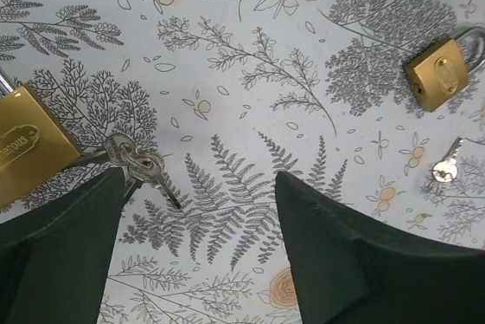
**Determine whether the brass padlock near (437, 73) lies to the right or left of the gripper in image coordinates.**
right

**Is the key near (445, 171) to the left or right of the gripper in the image?**
right

**Does forward motion of 30 mm put the gripper's fingertips on the far side of the point level with the key?**
nope

**Considering only the image's vertical axis, to reach the key, which way does the brass padlock need to move?**
down

